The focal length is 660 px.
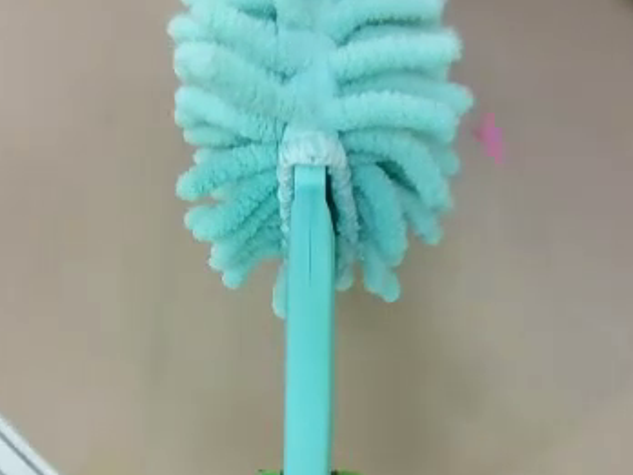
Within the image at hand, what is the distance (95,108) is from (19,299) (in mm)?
119

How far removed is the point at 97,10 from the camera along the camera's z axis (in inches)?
13.88

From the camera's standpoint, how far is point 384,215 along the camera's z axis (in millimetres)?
136

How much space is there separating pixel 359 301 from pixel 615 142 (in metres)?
0.158

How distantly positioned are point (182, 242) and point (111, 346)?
0.070 meters

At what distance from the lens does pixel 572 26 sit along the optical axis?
1.051 feet

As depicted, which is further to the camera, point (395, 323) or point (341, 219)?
point (395, 323)

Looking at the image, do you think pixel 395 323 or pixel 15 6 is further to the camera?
pixel 15 6

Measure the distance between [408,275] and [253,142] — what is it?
208 millimetres

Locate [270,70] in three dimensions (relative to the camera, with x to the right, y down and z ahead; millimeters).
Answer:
(-9, -33, 128)

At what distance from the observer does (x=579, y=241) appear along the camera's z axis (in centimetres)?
31.7

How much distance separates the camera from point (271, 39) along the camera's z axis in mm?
127

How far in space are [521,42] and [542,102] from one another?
3.4cm

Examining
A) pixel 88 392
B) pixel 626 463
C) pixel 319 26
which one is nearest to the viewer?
pixel 319 26

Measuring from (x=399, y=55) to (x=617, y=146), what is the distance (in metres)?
0.234

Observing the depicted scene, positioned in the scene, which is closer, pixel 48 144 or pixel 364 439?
pixel 364 439

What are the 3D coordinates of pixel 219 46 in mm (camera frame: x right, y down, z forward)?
(-19, -38, 126)

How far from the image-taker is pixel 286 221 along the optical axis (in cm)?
13.1

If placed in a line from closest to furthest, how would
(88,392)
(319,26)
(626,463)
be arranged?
(319,26)
(626,463)
(88,392)

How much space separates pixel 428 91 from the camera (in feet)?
0.440

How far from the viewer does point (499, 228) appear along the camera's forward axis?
1.057 ft

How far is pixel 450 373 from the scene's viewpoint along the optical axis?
0.322 metres

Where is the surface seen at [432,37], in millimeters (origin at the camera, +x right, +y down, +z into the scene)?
(24, -42, 132)
